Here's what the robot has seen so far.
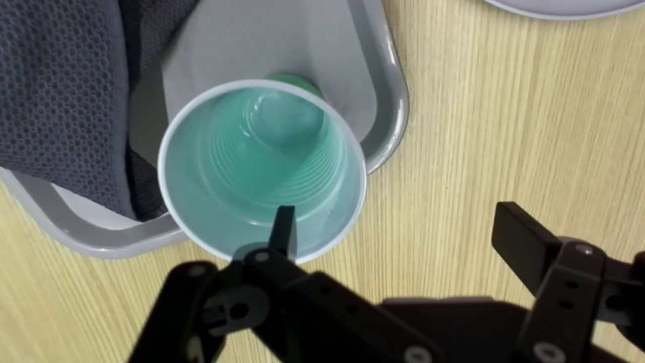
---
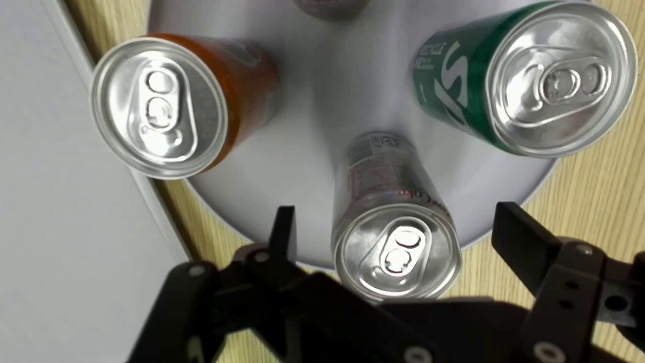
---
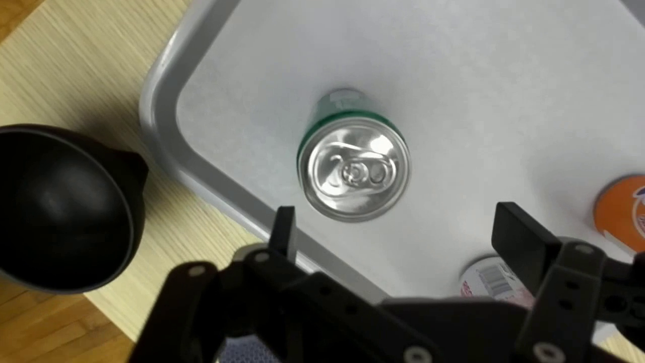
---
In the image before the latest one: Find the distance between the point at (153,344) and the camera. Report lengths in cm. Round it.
8
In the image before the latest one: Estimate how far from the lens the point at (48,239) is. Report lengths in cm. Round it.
28
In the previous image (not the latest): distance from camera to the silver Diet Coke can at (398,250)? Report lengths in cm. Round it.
16
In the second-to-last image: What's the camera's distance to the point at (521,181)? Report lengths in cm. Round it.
24
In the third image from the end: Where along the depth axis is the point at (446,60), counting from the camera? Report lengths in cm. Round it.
26
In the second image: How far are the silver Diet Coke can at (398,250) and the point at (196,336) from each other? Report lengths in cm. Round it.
9
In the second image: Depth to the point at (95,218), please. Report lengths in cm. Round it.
27
